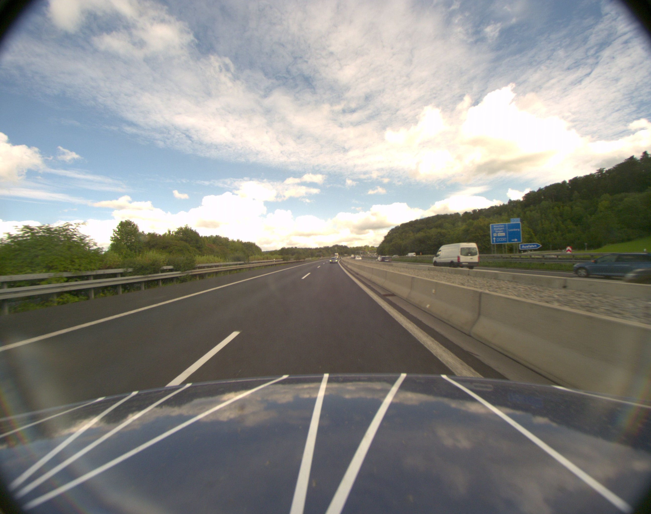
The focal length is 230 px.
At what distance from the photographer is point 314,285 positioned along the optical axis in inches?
537

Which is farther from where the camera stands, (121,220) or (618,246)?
(618,246)

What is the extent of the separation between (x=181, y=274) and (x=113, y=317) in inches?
368

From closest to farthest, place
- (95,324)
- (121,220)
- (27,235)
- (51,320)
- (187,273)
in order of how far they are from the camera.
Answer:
1. (95,324)
2. (51,320)
3. (27,235)
4. (187,273)
5. (121,220)

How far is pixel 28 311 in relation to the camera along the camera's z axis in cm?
781

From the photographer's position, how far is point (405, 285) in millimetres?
8385

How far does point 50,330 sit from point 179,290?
6.61 meters

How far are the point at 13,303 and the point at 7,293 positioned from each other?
0.78 metres

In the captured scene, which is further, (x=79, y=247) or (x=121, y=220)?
(x=121, y=220)

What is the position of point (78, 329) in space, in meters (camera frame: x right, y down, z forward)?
(-6.08, 1.71, 5.60)

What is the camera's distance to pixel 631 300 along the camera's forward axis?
3972 mm

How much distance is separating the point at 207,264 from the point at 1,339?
568 inches

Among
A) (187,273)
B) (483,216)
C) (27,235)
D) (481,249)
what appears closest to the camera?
(27,235)

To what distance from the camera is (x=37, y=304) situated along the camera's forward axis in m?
8.82

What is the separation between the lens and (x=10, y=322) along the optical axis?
6.32 meters

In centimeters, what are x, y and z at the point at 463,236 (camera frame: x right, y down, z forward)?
(4539, -755, 7578)

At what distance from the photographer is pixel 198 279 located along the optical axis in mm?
17803

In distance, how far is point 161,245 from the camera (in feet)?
168

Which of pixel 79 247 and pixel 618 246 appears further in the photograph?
pixel 618 246

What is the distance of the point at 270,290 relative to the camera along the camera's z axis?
11.8 meters

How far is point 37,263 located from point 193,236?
5553 cm

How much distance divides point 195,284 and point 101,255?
5185 millimetres

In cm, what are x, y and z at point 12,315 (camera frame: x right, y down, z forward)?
(-1038, 185, 756)
